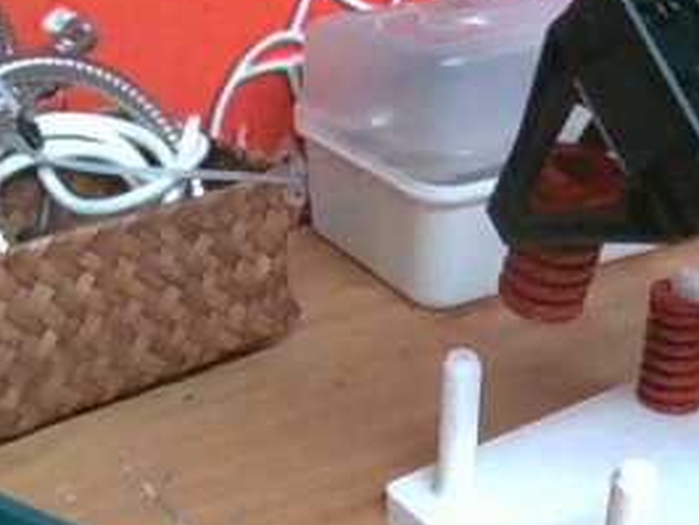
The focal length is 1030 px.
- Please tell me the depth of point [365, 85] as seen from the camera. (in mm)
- 546 millimeters
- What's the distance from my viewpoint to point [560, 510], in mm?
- 373 millimeters
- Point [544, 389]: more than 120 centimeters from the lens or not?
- no
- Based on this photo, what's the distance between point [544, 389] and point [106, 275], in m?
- 0.205 meters
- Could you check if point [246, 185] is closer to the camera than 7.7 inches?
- no
